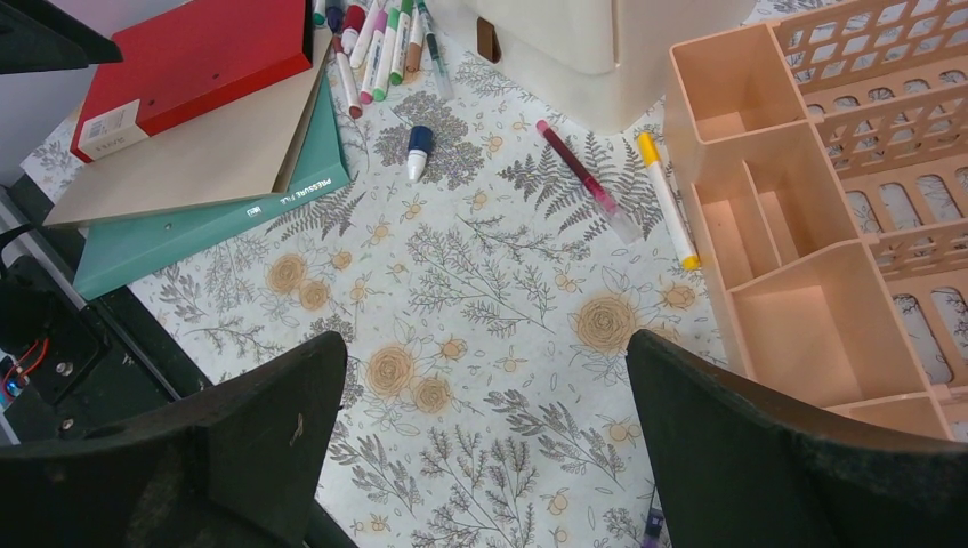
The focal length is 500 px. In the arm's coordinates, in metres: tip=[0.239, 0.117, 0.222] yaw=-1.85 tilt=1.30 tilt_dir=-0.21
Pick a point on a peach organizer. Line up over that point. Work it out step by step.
Peach organizer: pixel (817, 96)
Where the gripper would land: (571, 427)
Error right in the image ≈ 0.210 m
Error up in the image ≈ 0.238 m
Image right, in the arm's axes = (cos(yaw), sin(yaw)) = (cos(-1.85), sin(-1.85)) = (-0.276, -0.961)
Image up, in the arm's axes = (-sin(yaw), cos(yaw)) = (0.961, -0.276)
Move = error right · image right + error up · image up = 0.210 · (-0.276, -0.961) + 0.238 · (0.961, -0.276) = (0.171, -0.267) m
Goal = tip + move = (0.239, 0.117) + (0.171, -0.267) = (0.410, -0.150) m
Length of the move = √(0.171² + (-0.267)²) = 0.317 m
Lined up to begin with (within 0.02 m)? 0.317 ≥ 0.02, so no
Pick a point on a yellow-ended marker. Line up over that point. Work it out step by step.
Yellow-ended marker: pixel (650, 153)
Where the gripper would land: (571, 427)
Error right in the image ≈ 0.080 m
Error up in the image ≈ 0.206 m
Image right, in the arm's axes = (cos(yaw), sin(yaw)) = (cos(-1.85), sin(-1.85)) = (-0.276, -0.961)
Image up, in the arm's axes = (-sin(yaw), cos(yaw)) = (0.961, -0.276)
Move = error right · image right + error up · image up = 0.080 · (-0.276, -0.961) + 0.206 · (0.961, -0.276) = (0.176, -0.134) m
Goal = tip + move = (0.239, 0.117) + (0.176, -0.134) = (0.415, -0.017) m
Length of the move = √(0.176² + (-0.134)²) = 0.221 m
Lined up to begin with (within 0.02 m)? 0.221 ≥ 0.02, so no
